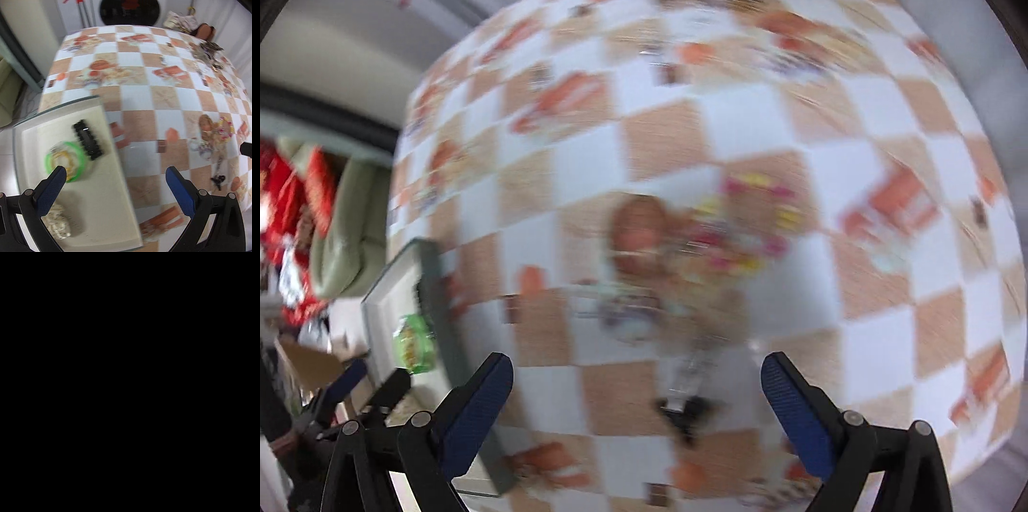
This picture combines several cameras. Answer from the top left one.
Could you tell me the width of the black toothed hair clip at column 88, row 139?
1: 14 mm
2: 3 mm
3: 6 mm
4: 29 mm
=> 4: 29 mm
Depth reading at the black toothed hair clip at column 88, row 139?
1: 50 mm
2: 102 mm
3: 208 mm
=> 3: 208 mm
Depth comparison between the cream tray at column 112, row 193 and the checked worktop at column 134, row 97: which is farther?
1: the cream tray
2: the checked worktop
=> 2: the checked worktop
How far off is the cream tray at column 112, row 193 from the black toothed hair clip at column 88, row 139?
1: 187 mm
2: 59 mm
3: 105 mm
=> 3: 105 mm
